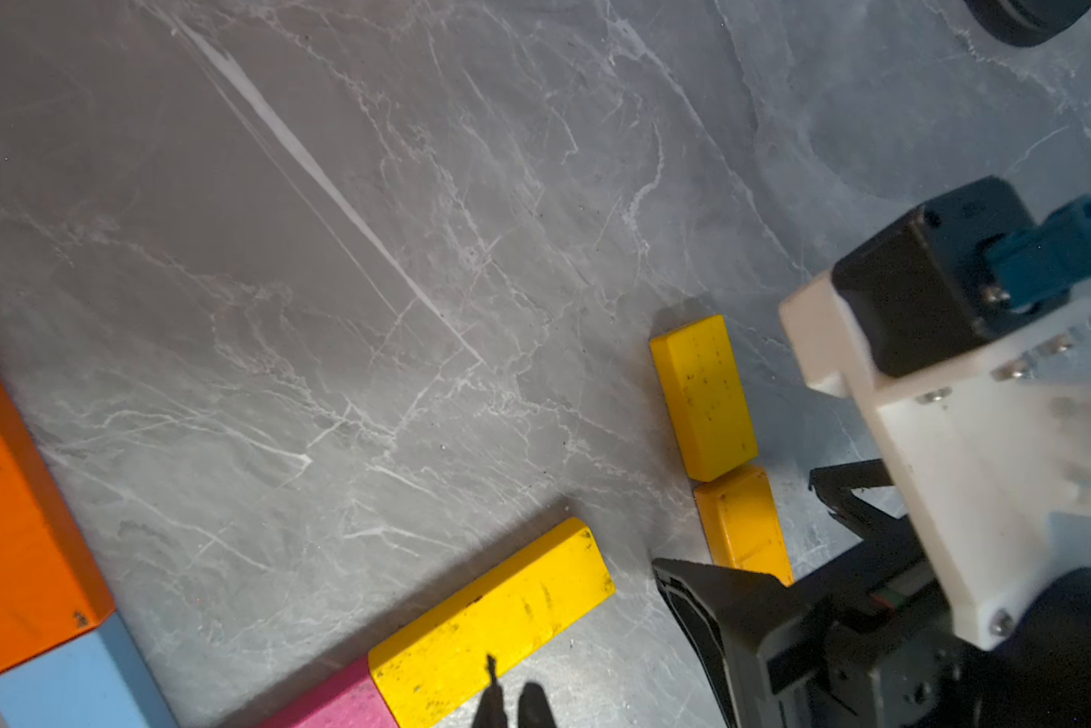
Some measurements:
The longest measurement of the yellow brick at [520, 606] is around 90mm.
